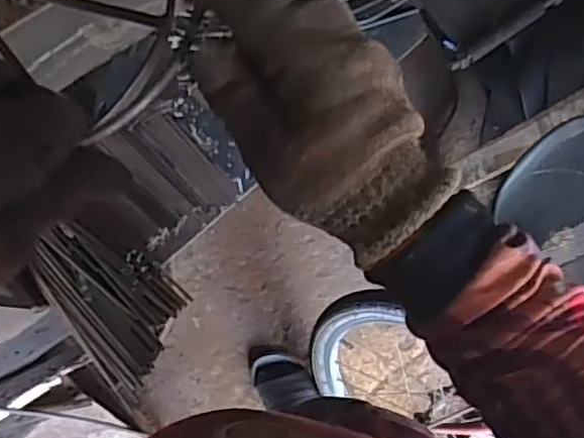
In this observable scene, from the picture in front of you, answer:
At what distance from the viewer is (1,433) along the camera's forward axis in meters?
1.016

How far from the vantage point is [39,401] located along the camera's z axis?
39.79 inches

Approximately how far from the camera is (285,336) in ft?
4.248

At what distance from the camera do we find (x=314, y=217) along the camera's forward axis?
329 mm

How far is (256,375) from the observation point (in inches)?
49.24

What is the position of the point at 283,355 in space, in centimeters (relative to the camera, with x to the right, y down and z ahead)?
(-1.2, 26.4, 125.8)

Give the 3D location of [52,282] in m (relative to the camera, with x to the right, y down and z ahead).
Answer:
(-0.302, 0.084, 0.879)

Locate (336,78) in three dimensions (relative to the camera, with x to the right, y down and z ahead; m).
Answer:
(0.021, -0.063, 0.311)

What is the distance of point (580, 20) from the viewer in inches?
44.77

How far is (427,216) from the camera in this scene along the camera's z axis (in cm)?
32.0

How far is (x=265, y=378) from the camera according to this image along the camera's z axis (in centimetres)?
124.6

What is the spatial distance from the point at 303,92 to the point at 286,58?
16mm

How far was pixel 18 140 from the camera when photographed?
0.841ft

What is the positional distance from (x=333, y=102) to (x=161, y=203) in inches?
23.62
